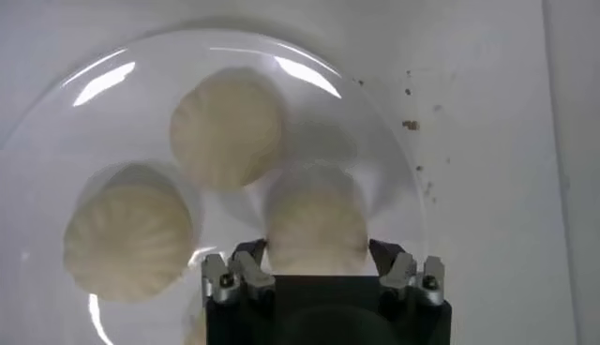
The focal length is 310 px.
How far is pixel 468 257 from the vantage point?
0.28 meters

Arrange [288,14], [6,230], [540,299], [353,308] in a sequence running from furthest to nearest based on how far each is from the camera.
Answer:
[540,299], [288,14], [6,230], [353,308]

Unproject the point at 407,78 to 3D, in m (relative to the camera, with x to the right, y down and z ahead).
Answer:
(0.090, -0.085, 0.270)

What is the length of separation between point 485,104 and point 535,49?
7.6 centimetres

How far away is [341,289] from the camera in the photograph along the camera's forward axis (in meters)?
0.15

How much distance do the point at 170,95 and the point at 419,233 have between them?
0.22m

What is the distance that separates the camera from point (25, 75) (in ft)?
0.75

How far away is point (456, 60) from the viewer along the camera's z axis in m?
0.28

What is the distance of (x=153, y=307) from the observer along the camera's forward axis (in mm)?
232

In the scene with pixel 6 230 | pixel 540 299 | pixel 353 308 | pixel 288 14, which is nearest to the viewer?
pixel 353 308

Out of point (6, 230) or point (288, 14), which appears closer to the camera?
point (6, 230)

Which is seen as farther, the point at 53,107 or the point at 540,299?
the point at 540,299

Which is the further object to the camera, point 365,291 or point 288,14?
point 288,14

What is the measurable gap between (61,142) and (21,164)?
27mm

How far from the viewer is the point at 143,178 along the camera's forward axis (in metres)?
0.23

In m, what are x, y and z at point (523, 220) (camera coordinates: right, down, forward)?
(0.203, 0.041, 0.285)

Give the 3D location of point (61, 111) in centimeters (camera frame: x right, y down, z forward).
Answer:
(-16.5, -4.4, 21.0)

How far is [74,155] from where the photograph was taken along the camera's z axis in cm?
21.8

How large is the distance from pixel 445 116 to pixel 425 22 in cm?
8.6

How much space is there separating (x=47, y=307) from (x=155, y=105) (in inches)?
6.25

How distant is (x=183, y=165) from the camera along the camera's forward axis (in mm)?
233

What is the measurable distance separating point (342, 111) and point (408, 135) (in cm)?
6.7

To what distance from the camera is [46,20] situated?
230 mm
